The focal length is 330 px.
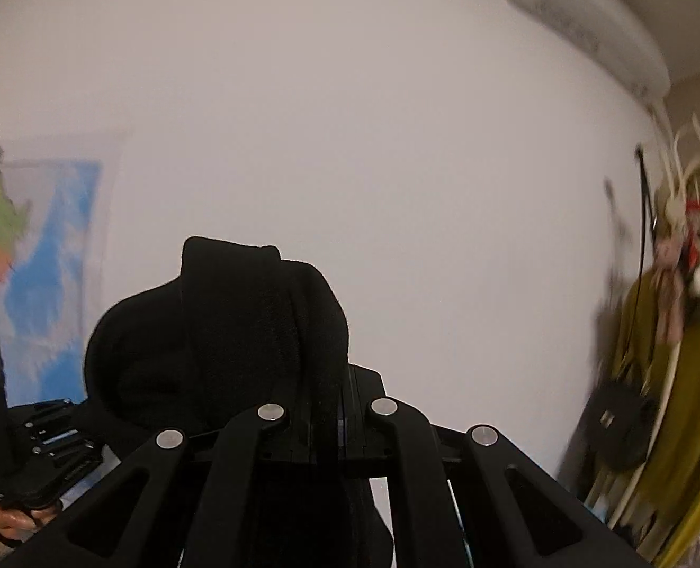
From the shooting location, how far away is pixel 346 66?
1.364ft

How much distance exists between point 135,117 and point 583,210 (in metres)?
0.854

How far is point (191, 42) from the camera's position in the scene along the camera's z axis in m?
0.348

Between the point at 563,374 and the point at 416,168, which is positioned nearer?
the point at 416,168

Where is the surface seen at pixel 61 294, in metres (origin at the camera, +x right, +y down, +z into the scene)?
(-0.418, 0.025, 0.341)

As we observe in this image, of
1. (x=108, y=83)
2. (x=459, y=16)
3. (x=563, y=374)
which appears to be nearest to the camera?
(x=108, y=83)

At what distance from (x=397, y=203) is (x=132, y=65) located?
18.21 inches

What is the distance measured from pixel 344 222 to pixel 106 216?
337 millimetres

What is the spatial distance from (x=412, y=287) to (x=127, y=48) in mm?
587

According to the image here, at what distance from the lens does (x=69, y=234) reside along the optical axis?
337mm

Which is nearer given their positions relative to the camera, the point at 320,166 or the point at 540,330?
the point at 320,166

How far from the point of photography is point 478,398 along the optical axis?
54.0 centimetres

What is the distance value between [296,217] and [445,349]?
308 millimetres

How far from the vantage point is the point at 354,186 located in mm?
441

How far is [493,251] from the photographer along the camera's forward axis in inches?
20.29

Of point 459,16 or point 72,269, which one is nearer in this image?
point 72,269

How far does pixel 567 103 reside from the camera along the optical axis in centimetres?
55.6

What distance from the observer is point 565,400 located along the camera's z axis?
0.615 metres

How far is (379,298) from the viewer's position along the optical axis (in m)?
0.468

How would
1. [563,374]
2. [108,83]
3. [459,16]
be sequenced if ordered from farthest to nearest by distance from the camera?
[563,374] > [459,16] > [108,83]

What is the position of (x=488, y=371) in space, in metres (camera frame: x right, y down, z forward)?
(0.251, 0.159, 0.540)

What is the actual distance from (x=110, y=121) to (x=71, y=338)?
1.071 ft

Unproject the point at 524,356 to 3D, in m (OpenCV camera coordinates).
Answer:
(0.339, 0.144, 0.562)
